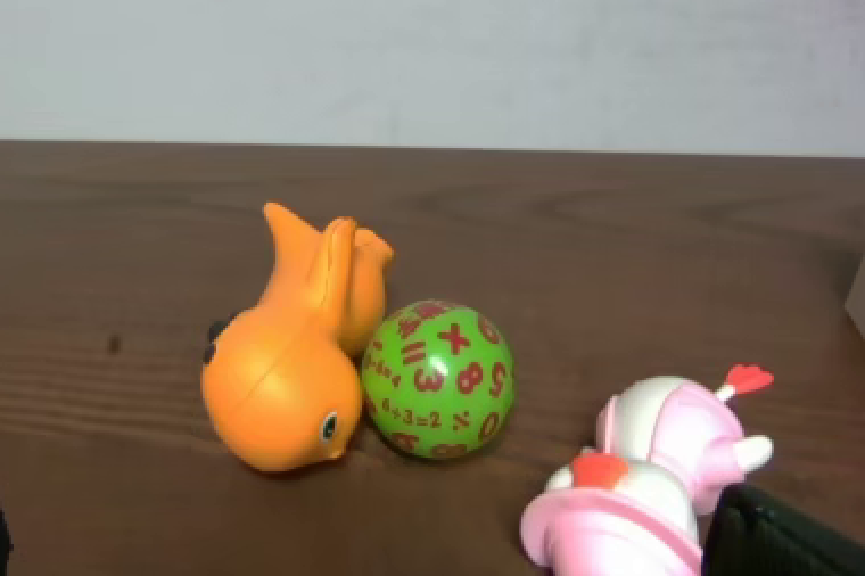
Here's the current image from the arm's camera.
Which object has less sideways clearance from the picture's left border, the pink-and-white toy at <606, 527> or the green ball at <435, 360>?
The green ball

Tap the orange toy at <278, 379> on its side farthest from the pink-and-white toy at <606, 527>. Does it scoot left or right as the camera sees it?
Right

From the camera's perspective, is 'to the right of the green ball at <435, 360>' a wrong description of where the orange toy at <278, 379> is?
Yes

